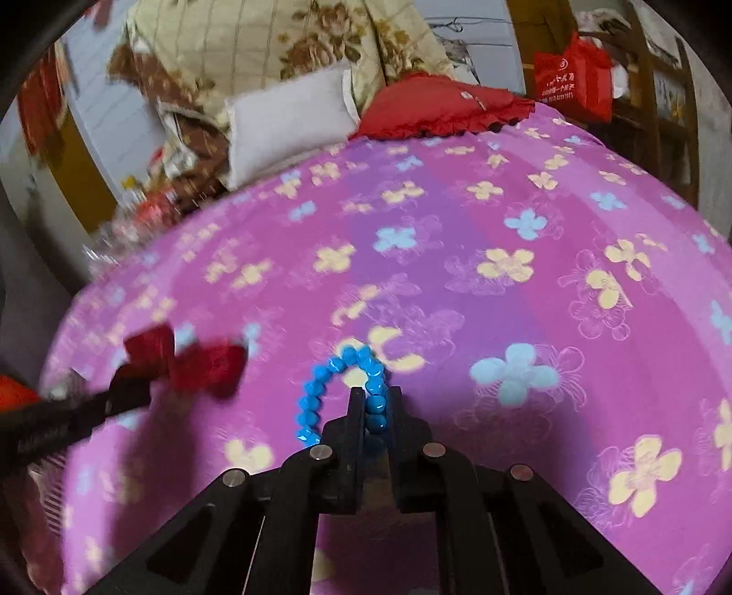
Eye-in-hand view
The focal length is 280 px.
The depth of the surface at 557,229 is 7.1 in.
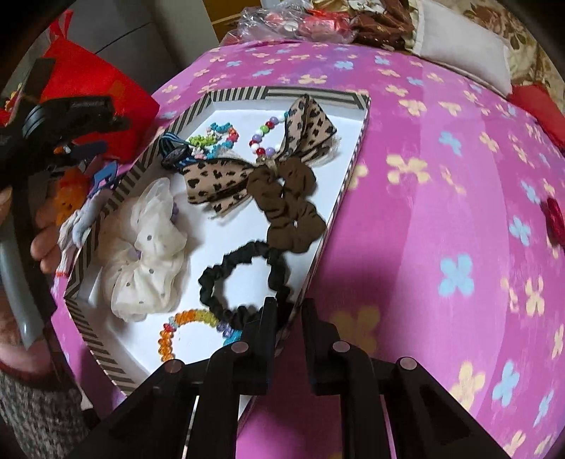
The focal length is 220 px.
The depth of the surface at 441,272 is 5.1 in.
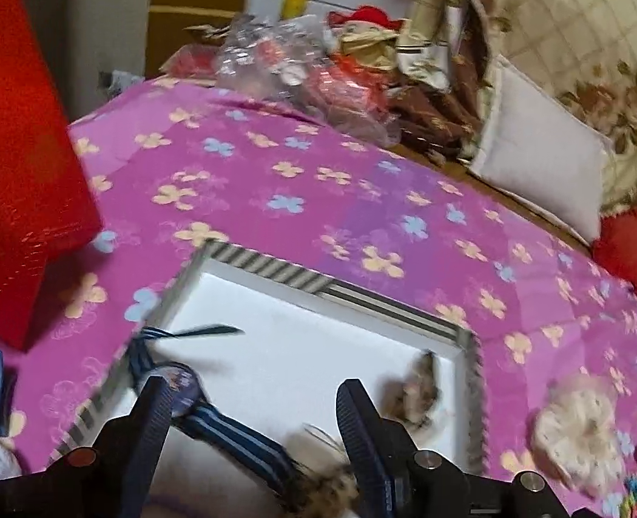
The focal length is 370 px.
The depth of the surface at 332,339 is 10.7 in.
